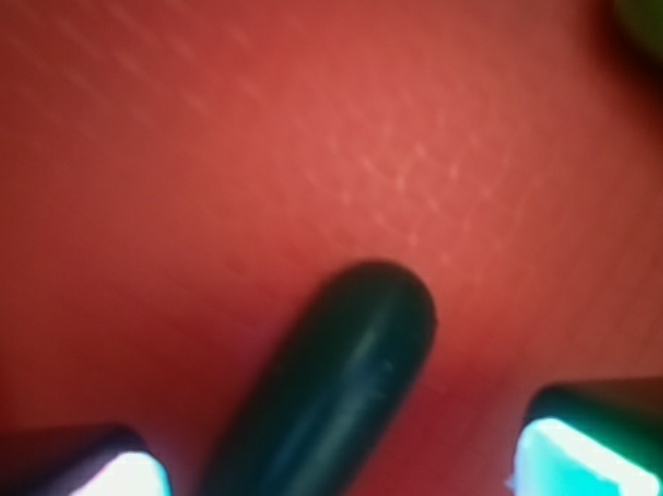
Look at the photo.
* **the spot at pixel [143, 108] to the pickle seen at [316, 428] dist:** 7.3 cm
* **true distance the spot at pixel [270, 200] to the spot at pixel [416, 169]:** 3.1 cm
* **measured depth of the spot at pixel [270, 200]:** 10.1 cm
